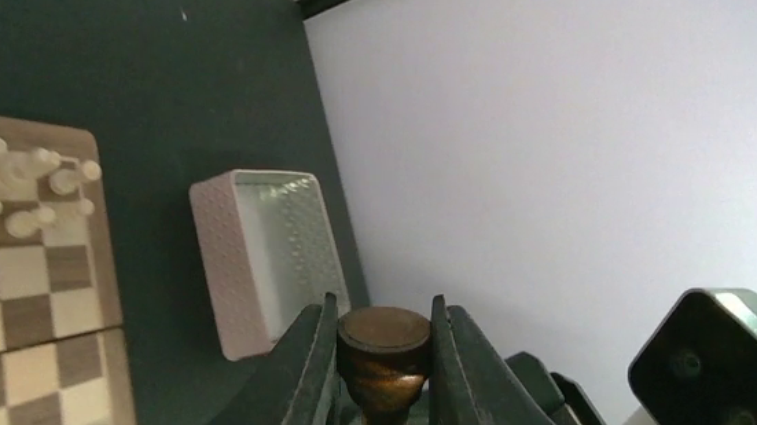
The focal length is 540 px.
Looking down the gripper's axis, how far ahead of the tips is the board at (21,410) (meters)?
0.128
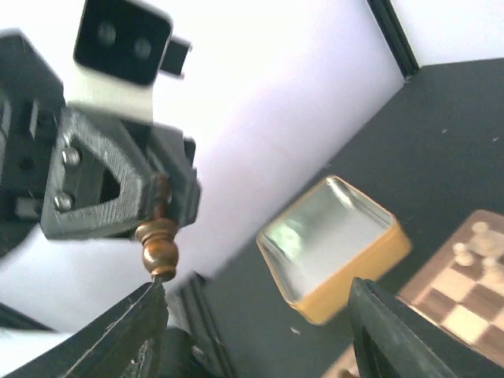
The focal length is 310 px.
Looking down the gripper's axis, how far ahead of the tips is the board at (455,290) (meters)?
0.173
